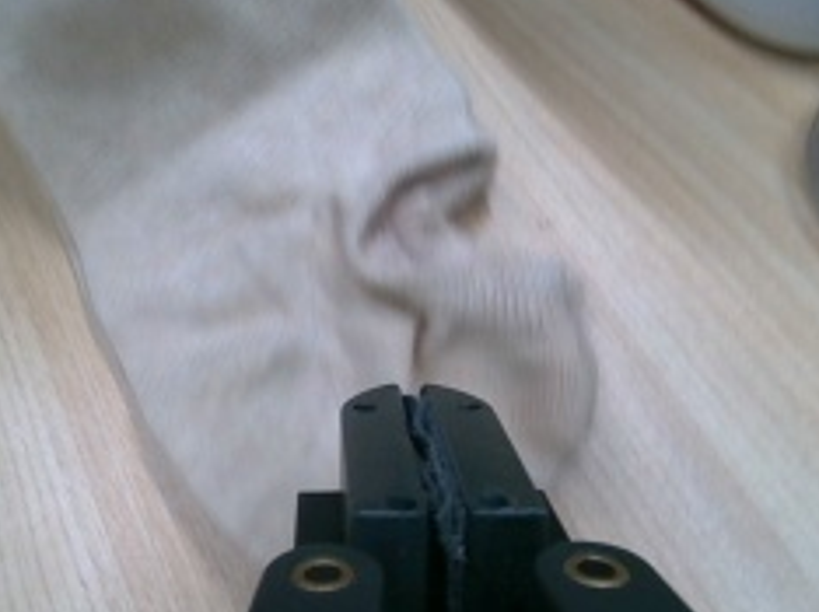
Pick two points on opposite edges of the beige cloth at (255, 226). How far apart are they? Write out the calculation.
Actual size ≈ 8.8 cm
Opposite edges: (91, 301), (473, 127)
Size in pixels = √((473 − 91)² + (301 − 127)²) = 420 px
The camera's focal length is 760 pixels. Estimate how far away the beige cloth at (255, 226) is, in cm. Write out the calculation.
Distance = focal length × actual size ÷ size in pixels = 760 × 8.8 ÷ 420 = 15.9 cm
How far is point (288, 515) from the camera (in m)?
0.13
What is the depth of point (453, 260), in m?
0.15
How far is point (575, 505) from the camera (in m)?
0.13
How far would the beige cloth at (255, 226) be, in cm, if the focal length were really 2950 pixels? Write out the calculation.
Distance = focal length × actual size ÷ size in pixels = 2950 × 8.8 ÷ 420 = 61.8 cm
